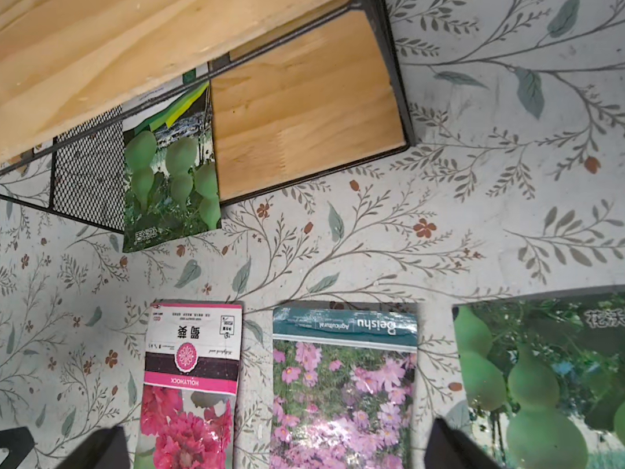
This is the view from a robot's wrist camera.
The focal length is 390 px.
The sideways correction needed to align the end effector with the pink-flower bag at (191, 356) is 0.084 metres left.
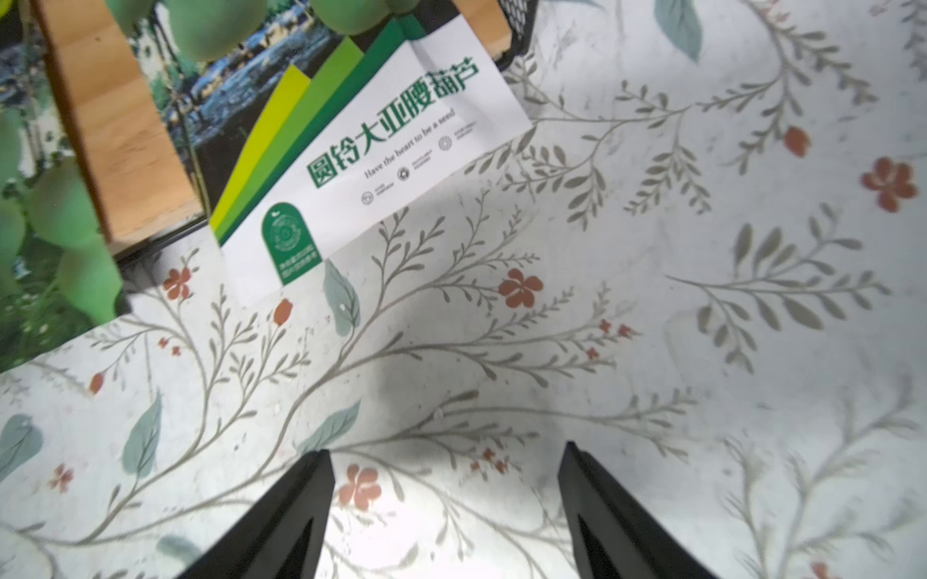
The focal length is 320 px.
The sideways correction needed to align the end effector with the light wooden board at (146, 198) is 0.118 metres left.
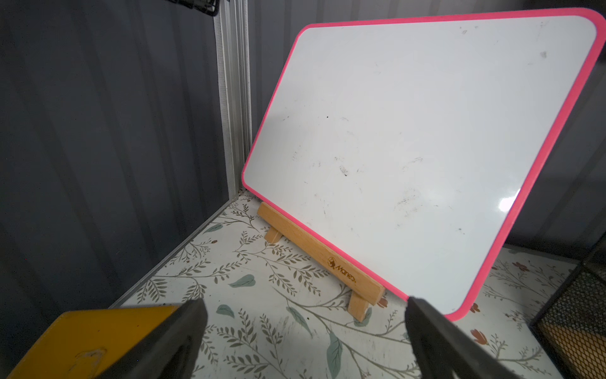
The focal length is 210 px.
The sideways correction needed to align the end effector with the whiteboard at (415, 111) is 0.126 metres right.
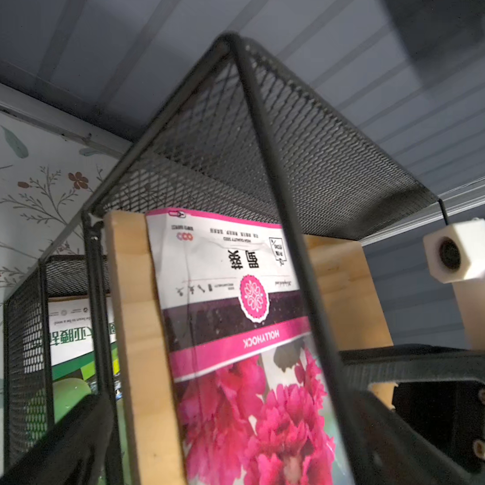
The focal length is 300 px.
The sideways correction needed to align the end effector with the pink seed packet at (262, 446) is 0.017 metres right.
